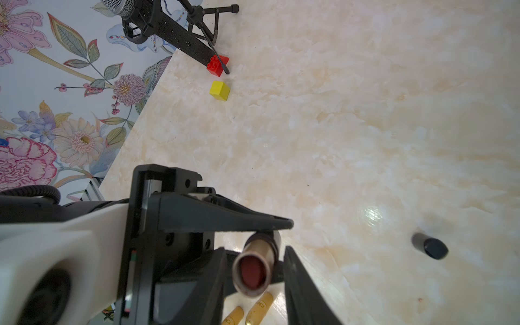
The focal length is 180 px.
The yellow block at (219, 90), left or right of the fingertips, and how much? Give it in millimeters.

left by 77 mm

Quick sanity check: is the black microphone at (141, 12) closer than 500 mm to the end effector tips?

yep

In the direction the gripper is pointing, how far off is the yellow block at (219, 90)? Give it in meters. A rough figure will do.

0.34 m

